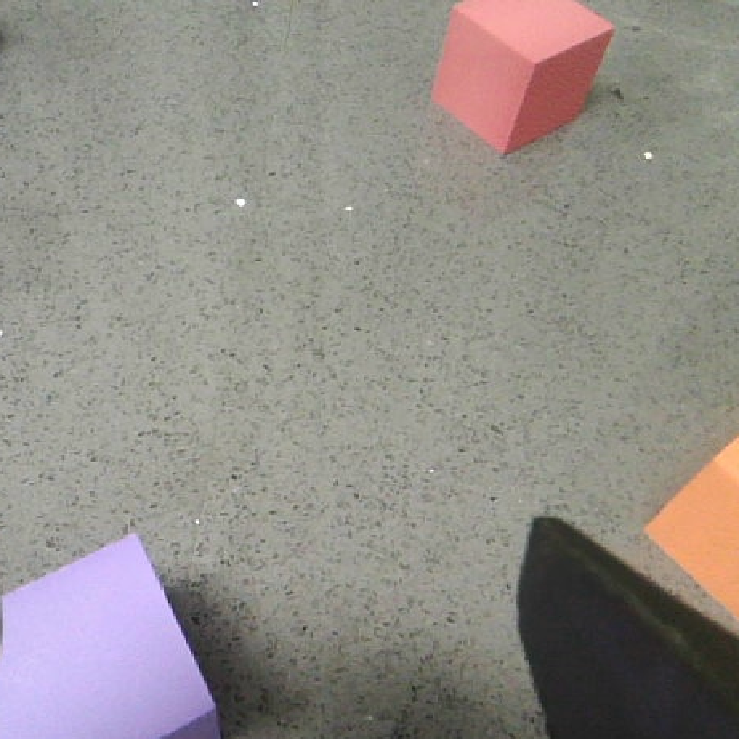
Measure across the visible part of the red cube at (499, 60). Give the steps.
Real span: about 8.6 cm
Edge pixels: (446, 38), (585, 96)
Span in pixels = sqrt((585 - 446)^2 + (96 - 38)^2) = 151 px
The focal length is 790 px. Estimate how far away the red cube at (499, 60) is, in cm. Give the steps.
Depth = focal length * real span / span in pixels = 790 * 8.6 / 151 = 45.0 cm
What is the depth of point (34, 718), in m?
0.223
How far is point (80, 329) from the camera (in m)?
0.374
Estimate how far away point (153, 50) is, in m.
0.499
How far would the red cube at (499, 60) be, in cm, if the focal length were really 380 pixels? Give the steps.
Depth = focal length * real span / span in pixels = 380 * 8.6 / 151 = 21.6 cm
